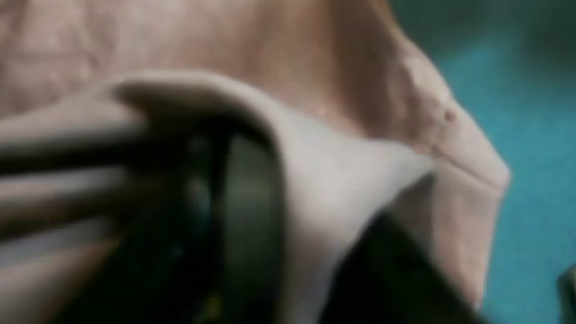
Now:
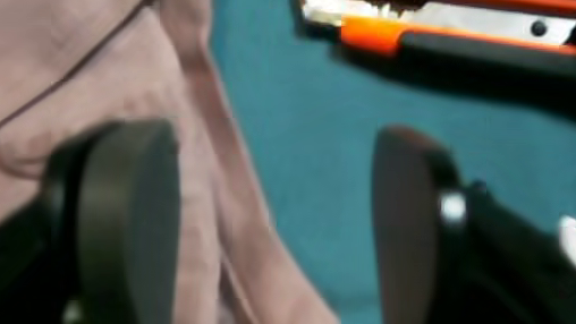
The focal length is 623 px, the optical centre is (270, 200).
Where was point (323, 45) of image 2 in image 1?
out of view
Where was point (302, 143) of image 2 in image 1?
out of view
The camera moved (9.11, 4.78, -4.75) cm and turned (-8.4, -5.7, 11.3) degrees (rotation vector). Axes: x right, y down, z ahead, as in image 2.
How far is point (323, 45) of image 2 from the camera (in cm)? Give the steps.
Match in image 1: out of view, so can't triangulate
Estimated depth ≈ 20.6 cm
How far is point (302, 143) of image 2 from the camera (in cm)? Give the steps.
Match in image 1: out of view, so can't triangulate
Estimated depth ≈ 20.4 cm
